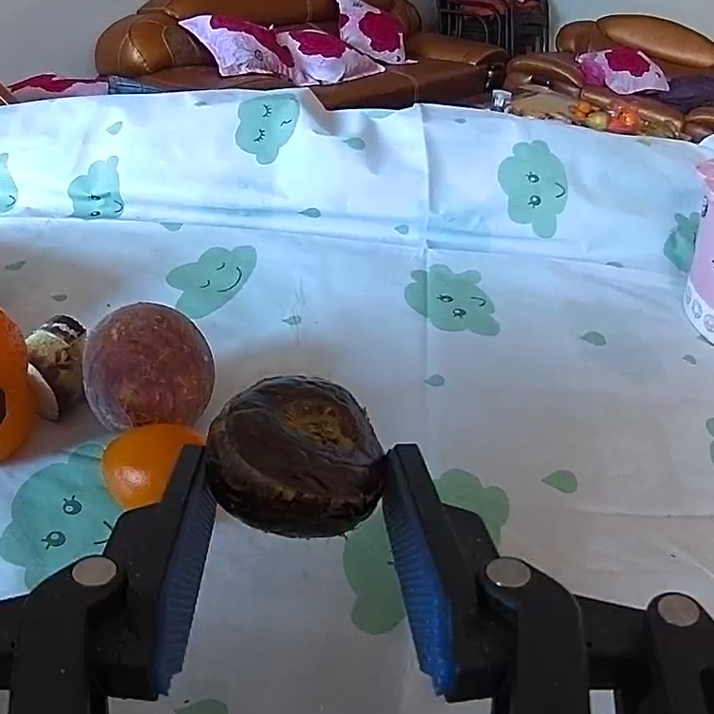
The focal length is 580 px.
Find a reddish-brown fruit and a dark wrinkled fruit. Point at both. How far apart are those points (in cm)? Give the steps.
Reddish-brown fruit: pixel (148, 362), depth ~ 18.6 cm
Dark wrinkled fruit: pixel (298, 467), depth ~ 10.2 cm
Gap in the image plane ~ 5.0 cm
Depth gap = 18.6 - 10.2 = 8.4 cm
Straight-line distance = sqrt(gap in the image plane**2 + depth gap**2) = sqrt(5.0**2 + 8.4**2) = 9.8 cm
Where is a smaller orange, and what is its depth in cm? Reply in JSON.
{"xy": [146, 462], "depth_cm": 16.5}
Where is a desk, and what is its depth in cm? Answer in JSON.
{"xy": [573, 416], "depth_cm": 21.4}
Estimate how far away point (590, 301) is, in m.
0.285
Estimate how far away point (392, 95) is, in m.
2.394
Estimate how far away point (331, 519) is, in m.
0.101
